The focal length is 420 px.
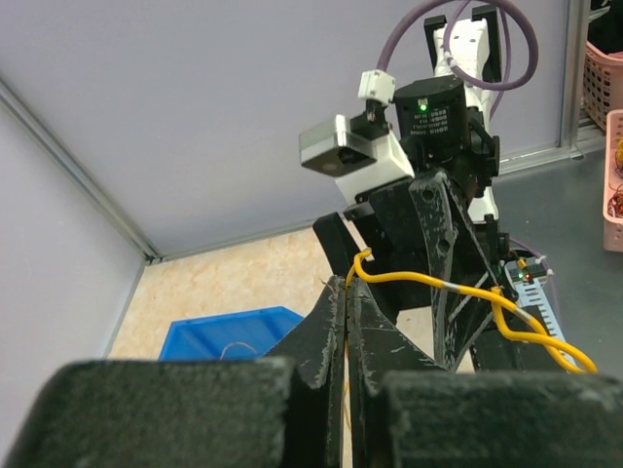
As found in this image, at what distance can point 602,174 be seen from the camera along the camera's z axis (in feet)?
2.486

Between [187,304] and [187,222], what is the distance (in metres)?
0.223

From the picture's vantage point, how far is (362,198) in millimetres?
303

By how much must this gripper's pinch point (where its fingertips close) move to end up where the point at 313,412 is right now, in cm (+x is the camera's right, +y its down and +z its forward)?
(-1.3, 0.1, -10.1)

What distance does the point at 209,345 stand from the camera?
747 millimetres

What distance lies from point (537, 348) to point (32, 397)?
838 millimetres

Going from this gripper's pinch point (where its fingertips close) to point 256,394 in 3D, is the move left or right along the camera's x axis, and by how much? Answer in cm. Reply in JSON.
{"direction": "left", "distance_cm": 1.7}

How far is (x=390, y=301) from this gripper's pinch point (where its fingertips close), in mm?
180

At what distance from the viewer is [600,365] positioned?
1.758ft

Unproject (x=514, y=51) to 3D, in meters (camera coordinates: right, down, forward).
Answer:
(0.363, -0.327, 0.719)

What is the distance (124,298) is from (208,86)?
0.528m

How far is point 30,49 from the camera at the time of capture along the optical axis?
0.778 metres

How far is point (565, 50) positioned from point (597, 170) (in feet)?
0.776

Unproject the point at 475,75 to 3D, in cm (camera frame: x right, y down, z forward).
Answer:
(18.8, -18.1, 46.6)

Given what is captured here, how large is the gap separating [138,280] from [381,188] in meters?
0.904

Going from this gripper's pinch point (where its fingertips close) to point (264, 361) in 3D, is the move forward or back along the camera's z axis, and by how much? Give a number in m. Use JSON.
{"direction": "back", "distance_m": 0.111}

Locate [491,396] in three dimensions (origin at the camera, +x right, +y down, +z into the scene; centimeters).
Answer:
(1.5, 1.3, 3.3)

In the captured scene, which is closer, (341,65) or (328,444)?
(328,444)

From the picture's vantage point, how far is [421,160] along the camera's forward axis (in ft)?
1.076

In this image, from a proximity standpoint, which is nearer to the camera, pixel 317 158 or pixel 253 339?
pixel 317 158

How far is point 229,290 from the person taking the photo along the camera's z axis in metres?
0.905

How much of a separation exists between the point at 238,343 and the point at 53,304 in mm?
386

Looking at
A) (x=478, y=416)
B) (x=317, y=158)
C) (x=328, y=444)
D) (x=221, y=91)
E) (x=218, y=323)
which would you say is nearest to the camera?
(x=478, y=416)

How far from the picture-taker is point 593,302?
59.7 centimetres

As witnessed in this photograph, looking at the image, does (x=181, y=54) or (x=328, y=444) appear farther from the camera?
(x=181, y=54)

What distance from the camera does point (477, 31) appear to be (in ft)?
1.612

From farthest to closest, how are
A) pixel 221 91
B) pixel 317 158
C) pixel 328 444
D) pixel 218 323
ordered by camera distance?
1. pixel 221 91
2. pixel 218 323
3. pixel 317 158
4. pixel 328 444
